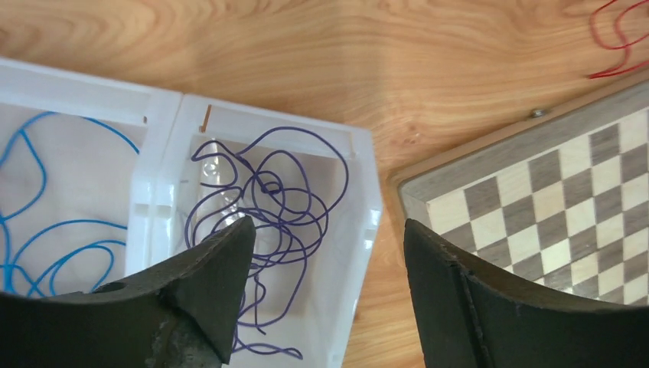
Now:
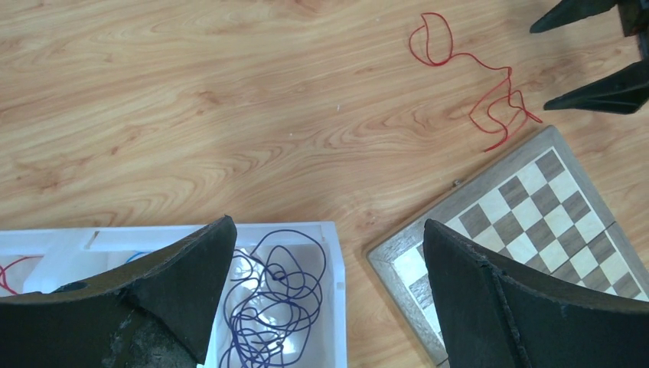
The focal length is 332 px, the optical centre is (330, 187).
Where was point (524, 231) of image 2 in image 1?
[593, 197]
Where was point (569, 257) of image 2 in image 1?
[624, 235]
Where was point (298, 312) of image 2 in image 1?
[288, 241]
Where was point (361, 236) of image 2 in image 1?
[394, 156]
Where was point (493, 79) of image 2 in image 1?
out of view
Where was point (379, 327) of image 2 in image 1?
[383, 271]
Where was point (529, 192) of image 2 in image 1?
[621, 149]
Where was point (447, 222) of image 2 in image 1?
[512, 165]
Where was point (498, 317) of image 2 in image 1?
on the gripper
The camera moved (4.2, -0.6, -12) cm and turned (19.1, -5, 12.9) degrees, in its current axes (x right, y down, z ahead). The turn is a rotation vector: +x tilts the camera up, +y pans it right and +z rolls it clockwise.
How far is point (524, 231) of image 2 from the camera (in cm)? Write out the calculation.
Match in image 1: (593, 197)
Lens distortion: small
With the camera's turn undone = (593, 197) rotated by (-19.1, 5, -12.9) degrees = (663, 245)
Parallax in x = 663 - 524 = 139 px
Pixels from centre = 663 - 330 = 333 px
Depth = (focal length · move right - pixels from centre · move ahead) / parallax = (332 · 4.2 - 333 · (-12)) / 139 = (1394.4 - (-3996)) / 139 = 5390.4 / 139 = 38.8 cm
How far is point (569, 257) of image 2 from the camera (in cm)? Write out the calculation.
Match in image 1: (624, 235)
Lens distortion: small
With the camera's turn undone = (624, 235) rotated by (-19.1, 5, -12.9) degrees = (725, 281)
Parallax in x = 725 - 569 = 156 px
Pixels from centre = 725 - 330 = 395 px
Depth = (focal length · move right - pixels from centre · move ahead) / parallax = (332 · 4.2 - 395 · (-12)) / 156 = (1394.4 - (-4740)) / 156 = 6134.4 / 156 = 39.3 cm
